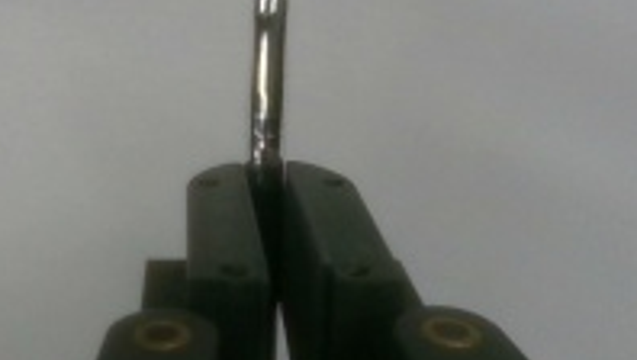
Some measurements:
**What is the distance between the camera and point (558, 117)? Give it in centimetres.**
approximately 16.8 centimetres

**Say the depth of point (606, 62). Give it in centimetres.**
approximately 17.1 centimetres

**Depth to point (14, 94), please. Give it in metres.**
approximately 0.152 metres

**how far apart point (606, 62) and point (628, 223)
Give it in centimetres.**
approximately 3.7 centimetres

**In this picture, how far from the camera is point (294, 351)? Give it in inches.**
approximately 3.6 inches

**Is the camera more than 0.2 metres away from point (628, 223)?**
no

